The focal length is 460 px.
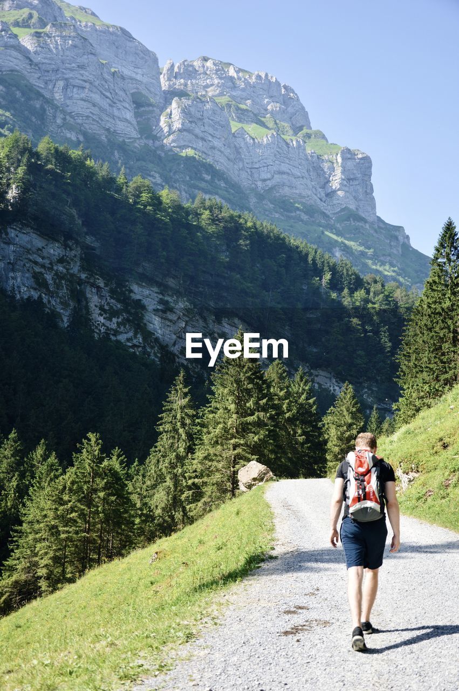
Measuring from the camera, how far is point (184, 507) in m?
44.0

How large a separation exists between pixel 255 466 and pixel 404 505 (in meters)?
14.1

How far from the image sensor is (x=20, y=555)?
1726 inches

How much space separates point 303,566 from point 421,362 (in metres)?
36.1

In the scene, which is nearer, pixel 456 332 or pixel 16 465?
pixel 456 332

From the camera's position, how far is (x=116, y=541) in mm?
44750

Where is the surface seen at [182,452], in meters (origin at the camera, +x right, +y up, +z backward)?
(-4.81, -10.84, -46.94)

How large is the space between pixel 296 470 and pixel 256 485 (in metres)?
21.7

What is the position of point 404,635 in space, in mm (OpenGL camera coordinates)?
(2322, -3852, -6160)

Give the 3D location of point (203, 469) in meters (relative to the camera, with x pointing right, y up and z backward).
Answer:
(-2.04, -9.54, -35.72)

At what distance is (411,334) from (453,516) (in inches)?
1462

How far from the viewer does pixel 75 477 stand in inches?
1531

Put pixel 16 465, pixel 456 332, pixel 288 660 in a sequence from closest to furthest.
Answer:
pixel 288 660
pixel 456 332
pixel 16 465

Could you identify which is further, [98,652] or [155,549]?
[155,549]

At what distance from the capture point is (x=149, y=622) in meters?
8.10

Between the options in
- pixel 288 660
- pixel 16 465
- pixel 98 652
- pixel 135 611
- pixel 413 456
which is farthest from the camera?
pixel 16 465

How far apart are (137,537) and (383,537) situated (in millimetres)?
43295

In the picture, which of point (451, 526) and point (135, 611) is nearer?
point (135, 611)

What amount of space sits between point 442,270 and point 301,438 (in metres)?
22.4

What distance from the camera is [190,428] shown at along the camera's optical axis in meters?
48.0

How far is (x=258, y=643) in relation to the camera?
6207mm

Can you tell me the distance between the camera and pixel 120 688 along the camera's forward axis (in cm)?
520

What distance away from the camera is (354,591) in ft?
19.8
